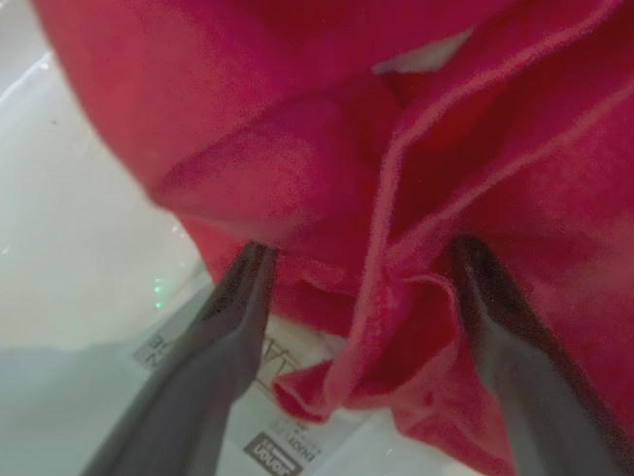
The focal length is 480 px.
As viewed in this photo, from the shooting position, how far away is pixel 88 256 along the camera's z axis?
0.135 meters

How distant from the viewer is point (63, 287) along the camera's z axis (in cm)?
13.6

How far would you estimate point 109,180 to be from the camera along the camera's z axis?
5.15 inches

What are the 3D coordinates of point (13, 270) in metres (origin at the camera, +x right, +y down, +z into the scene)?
(-0.080, 0.009, 0.135)

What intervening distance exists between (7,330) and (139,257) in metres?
0.041

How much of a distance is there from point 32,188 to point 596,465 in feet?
0.452

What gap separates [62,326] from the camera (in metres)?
0.139

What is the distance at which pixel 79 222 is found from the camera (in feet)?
0.437

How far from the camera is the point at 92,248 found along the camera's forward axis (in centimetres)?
13.5

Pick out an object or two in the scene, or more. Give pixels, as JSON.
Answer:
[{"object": "label sticker", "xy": [280, 460]}, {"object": "red clothing", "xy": [535, 126]}]

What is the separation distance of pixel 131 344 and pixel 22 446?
4.3cm

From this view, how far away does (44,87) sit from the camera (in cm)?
12.4

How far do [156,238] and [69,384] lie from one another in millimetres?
49

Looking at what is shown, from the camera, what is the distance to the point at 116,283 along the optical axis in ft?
0.449

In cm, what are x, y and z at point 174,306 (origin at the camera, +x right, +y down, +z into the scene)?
(-3.9, 1.9, 13.8)
